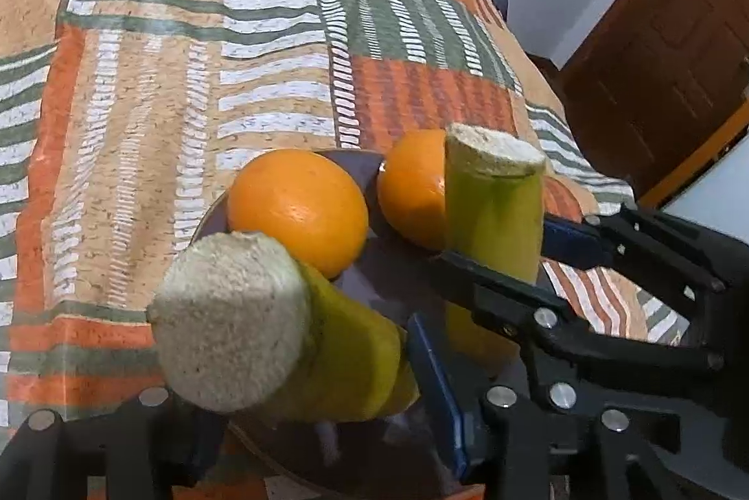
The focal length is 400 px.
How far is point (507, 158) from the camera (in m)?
0.107
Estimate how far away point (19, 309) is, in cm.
13.7
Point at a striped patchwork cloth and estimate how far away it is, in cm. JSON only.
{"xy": [49, 118], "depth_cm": 18.3}
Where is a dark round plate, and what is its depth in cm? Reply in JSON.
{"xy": [380, 460], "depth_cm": 13.1}
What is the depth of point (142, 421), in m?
0.066
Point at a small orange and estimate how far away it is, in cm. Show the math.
Pixel: (297, 197)
Opposite edges: (238, 173), (365, 236)
Apparent size = √((365 - 238)² + (236 - 173)²) = 142 px
Real size ≈ 6.1 cm
Distance from the camera = focal length × real size / apparent size = 400 × 6.1 / 142 = 17.2 cm
